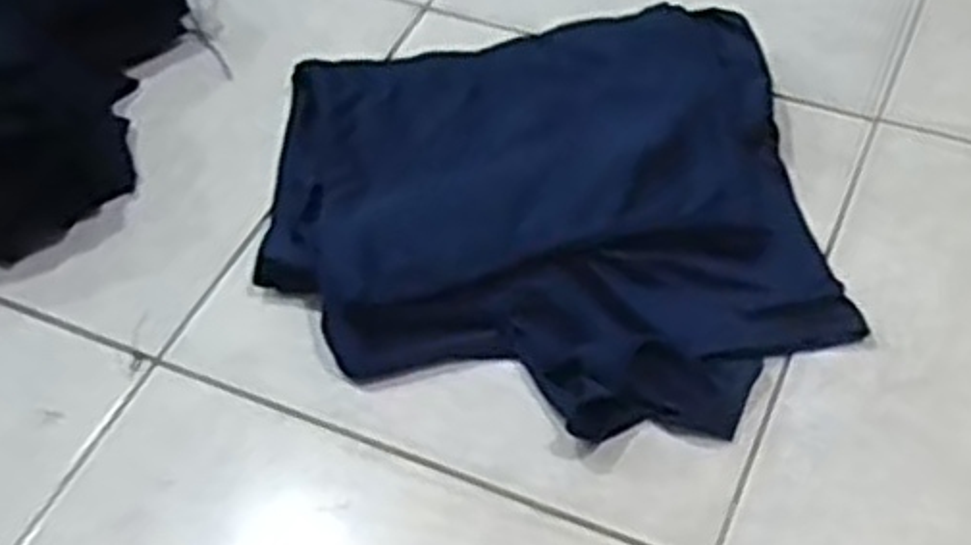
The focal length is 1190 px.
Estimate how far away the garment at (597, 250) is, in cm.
85.8
